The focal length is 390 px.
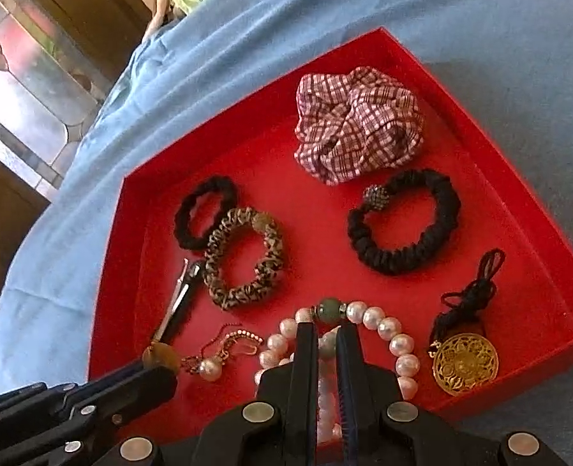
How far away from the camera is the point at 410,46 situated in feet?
0.895

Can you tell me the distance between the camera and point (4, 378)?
327 millimetres

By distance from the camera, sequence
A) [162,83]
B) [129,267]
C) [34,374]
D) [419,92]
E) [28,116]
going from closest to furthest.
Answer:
[419,92], [129,267], [34,374], [162,83], [28,116]

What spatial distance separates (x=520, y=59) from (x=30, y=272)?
535 millimetres

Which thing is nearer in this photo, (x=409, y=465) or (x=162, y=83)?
(x=409, y=465)

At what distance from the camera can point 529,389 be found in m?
0.114

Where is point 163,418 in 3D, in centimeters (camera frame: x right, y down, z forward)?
(-6.9, 10.1, 19.2)

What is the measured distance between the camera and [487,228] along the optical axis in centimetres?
15.7

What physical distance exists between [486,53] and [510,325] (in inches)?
7.59

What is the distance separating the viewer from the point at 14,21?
696 millimetres

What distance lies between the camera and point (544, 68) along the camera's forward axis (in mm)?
188

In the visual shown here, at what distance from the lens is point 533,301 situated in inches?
5.09

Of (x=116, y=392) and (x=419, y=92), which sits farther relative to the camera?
(x=419, y=92)

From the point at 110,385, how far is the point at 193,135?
19.4 centimetres

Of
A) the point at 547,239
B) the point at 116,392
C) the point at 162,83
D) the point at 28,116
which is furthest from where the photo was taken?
the point at 28,116

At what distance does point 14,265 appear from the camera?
0.456 metres

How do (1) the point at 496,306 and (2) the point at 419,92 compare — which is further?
(2) the point at 419,92

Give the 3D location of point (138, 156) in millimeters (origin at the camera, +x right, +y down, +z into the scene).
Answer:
(-149, -76, 370)

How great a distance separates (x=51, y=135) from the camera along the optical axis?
0.846m

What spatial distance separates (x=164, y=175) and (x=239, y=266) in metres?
0.131

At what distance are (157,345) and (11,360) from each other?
29.5cm

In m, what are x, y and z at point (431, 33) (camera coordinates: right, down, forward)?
(0.114, -0.161, 0.270)

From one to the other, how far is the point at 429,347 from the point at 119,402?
0.132 m
